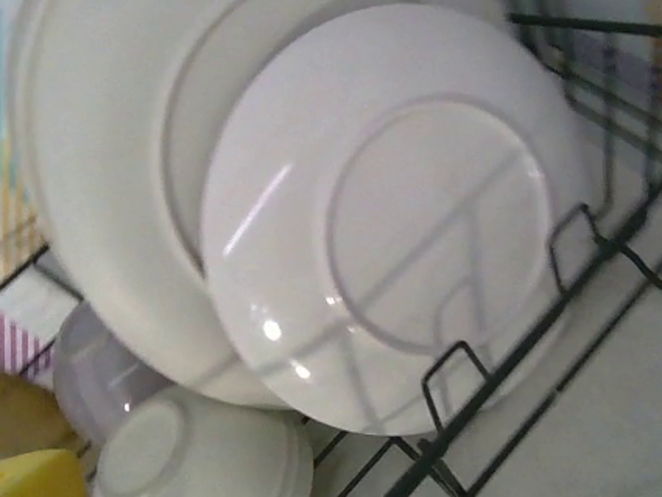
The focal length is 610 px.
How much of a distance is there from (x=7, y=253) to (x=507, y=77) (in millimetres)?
413

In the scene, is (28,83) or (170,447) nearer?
(28,83)

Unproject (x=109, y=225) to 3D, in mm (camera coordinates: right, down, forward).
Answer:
(-87, -9, 249)

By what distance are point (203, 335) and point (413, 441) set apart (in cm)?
12.6

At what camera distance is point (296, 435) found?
0.311 m

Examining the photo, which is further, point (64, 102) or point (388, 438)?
point (388, 438)

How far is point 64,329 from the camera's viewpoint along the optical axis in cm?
38.6

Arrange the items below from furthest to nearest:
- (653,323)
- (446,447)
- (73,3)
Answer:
(653,323) > (73,3) > (446,447)

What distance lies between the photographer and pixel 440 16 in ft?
0.872

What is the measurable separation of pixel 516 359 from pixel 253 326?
0.360 ft

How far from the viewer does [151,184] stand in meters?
0.249

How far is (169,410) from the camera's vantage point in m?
0.295

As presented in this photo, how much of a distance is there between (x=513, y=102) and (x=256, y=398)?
0.594 ft

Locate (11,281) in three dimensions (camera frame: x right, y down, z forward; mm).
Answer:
(-250, 26, 498)

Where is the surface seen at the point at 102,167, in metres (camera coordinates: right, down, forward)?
(-0.088, -0.031, 0.244)

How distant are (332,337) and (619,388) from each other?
0.470 ft

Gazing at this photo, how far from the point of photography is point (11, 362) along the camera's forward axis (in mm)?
551

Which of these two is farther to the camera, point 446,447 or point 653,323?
point 653,323

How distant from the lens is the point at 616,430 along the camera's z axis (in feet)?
0.893

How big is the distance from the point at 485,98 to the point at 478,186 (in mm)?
38

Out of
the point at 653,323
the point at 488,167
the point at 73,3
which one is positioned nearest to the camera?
the point at 73,3

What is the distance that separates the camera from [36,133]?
0.797 feet

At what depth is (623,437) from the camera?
26.8 centimetres
